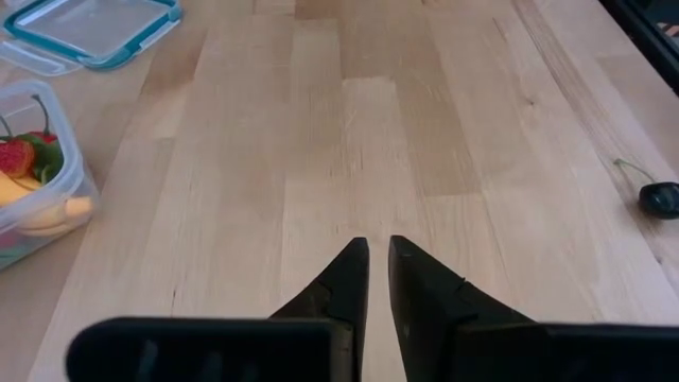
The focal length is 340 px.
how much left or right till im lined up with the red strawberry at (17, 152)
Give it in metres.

0.225 metres to the left or so.

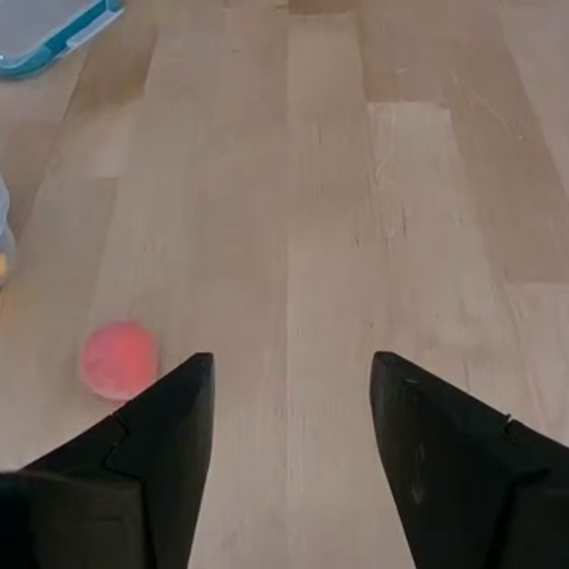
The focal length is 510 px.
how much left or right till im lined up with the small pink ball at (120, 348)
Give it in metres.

0.062 metres to the left or so.

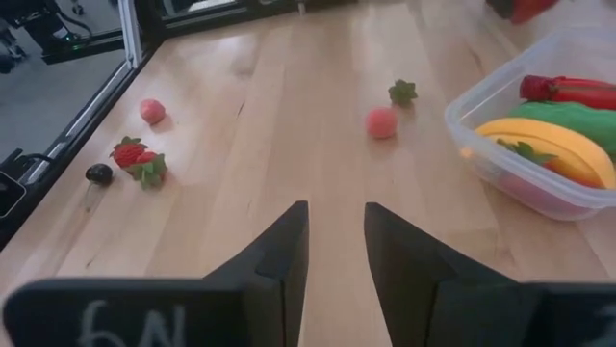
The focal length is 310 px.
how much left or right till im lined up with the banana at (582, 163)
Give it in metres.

0.177 metres to the right or so.

